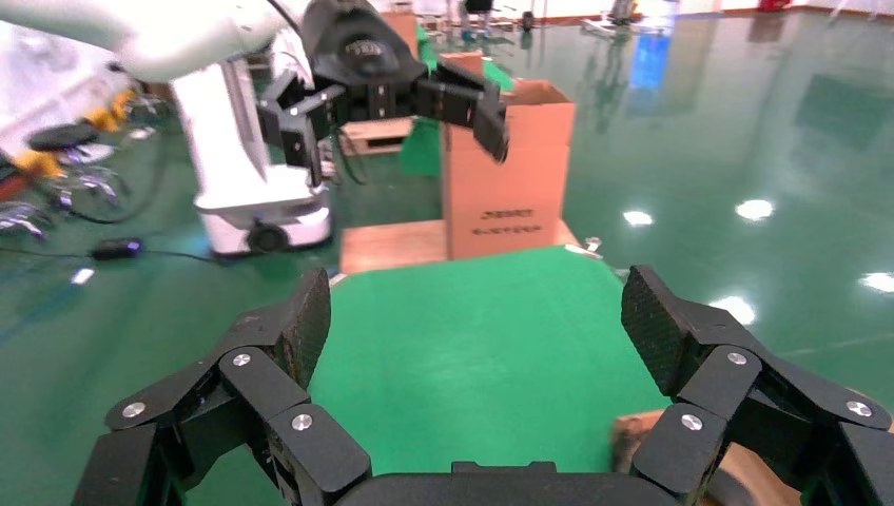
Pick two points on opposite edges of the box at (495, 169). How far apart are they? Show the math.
True size ≈ 41.5 cm
Edge pixels: (443, 169), (566, 169)
Size in pixels = 566 − 443 = 123 px
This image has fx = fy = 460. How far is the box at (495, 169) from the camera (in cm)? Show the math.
Depth = focal length × true size ÷ size in pixels = 460 × 41.5 ÷ 123 = 155.2 cm
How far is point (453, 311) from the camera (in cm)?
85.0
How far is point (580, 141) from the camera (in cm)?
313.3
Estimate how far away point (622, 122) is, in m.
3.397
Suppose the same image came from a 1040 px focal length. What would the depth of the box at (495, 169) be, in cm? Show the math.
Depth = focal length × true size ÷ size in pixels = 1040 × 41.5 ÷ 123 = 350.9 cm
